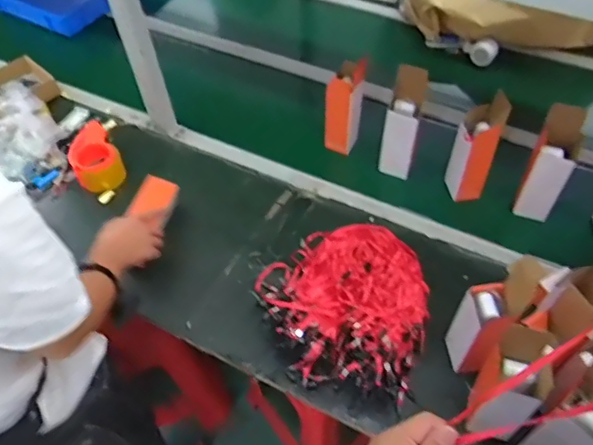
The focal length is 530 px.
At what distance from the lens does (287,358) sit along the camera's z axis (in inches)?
35.85

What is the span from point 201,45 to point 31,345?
108.7cm

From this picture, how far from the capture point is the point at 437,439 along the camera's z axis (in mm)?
462

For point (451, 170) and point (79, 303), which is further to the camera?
point (451, 170)

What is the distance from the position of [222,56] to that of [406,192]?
2.081 ft

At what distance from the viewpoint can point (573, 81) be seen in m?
1.405

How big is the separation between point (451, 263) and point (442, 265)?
0.017m

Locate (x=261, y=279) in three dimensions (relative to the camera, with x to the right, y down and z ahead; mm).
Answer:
(-67, 110, 1026)

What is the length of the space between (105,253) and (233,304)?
0.810ft

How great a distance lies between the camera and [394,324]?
3.004 ft

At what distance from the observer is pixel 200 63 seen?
5.059ft

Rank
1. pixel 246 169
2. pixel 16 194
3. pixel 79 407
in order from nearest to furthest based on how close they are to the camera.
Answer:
pixel 16 194 < pixel 79 407 < pixel 246 169

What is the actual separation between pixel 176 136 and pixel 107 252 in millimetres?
430

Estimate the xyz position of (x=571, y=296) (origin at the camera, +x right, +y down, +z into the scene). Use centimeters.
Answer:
(36.3, 9.8, 69.1)

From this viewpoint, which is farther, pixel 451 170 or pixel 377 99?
pixel 377 99

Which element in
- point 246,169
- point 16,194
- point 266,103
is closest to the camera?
point 16,194

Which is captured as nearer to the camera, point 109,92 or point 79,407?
point 79,407

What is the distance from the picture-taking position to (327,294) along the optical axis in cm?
96.4

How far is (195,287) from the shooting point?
1.076m

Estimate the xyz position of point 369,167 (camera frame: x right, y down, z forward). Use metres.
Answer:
(0.198, -0.150, 1.444)

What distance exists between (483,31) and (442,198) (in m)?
0.445

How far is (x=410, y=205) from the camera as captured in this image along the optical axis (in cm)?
142.3

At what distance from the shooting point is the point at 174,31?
59.33 inches
